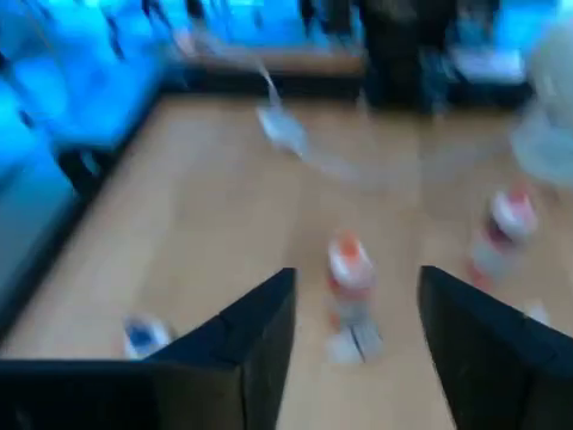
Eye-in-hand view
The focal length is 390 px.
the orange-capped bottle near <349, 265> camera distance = 28 cm
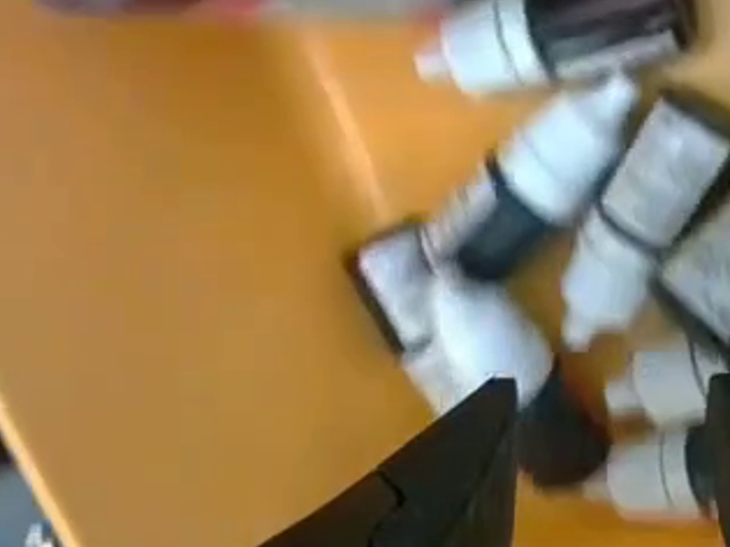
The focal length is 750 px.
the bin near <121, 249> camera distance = 13 cm
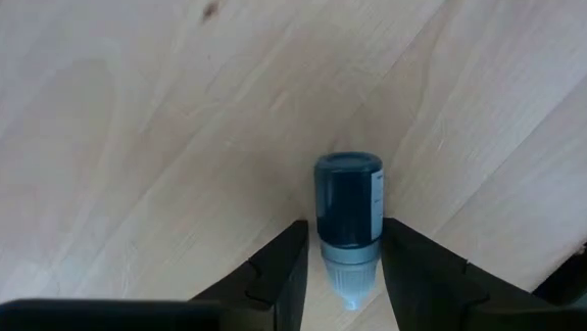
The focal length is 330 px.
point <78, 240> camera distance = 10 cm
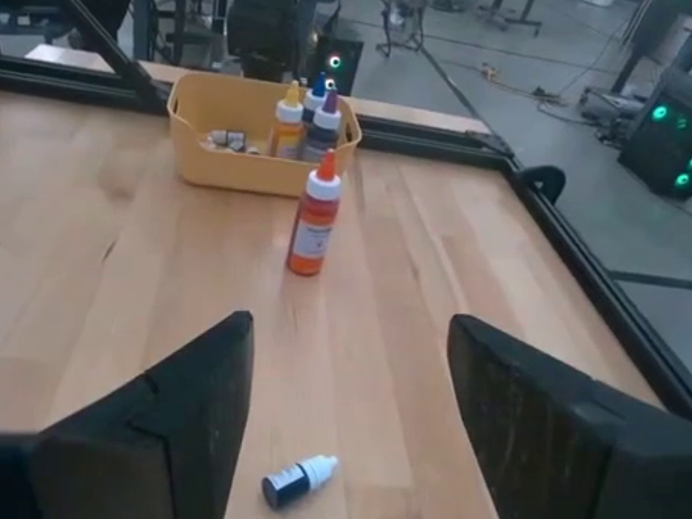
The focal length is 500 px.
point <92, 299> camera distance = 37 cm
